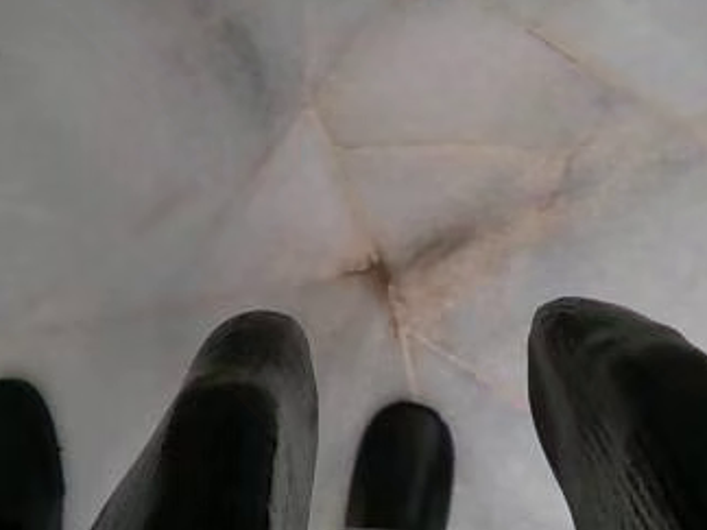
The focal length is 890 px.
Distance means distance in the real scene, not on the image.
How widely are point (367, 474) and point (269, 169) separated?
24.3 centimetres

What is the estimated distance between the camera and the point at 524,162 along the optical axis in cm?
66.9

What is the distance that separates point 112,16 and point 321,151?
213 millimetres

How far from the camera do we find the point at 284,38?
27.61 inches

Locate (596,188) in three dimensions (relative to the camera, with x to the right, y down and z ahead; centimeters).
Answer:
(18.1, -5.7, 66.2)

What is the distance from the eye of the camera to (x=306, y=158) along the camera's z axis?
0.686 meters

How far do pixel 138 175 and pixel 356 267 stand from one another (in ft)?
0.624

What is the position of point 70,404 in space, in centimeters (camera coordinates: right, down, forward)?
(-21.9, 10.8, 67.9)

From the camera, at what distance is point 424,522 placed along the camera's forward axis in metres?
0.610

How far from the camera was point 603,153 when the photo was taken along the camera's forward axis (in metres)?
0.664

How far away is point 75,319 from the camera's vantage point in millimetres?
687

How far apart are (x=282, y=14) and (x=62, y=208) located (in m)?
0.236

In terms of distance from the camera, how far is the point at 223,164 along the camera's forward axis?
2.271ft

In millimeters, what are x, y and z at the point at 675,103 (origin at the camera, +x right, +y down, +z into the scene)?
(242, -121, 664)

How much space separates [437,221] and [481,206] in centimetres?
3.5

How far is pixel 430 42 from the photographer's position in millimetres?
688

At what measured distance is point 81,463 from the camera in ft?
2.208

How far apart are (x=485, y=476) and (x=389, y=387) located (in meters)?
0.094
